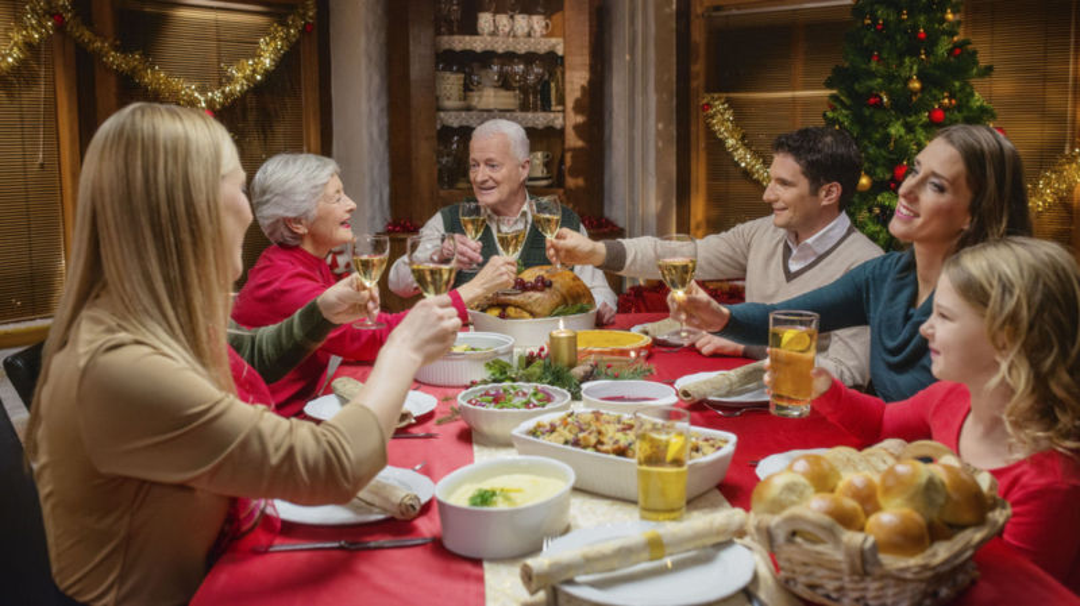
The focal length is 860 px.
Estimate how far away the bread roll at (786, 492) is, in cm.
104.2
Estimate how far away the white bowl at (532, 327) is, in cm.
260.5
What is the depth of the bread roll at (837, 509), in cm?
100.1
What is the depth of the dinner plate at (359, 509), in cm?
130.7
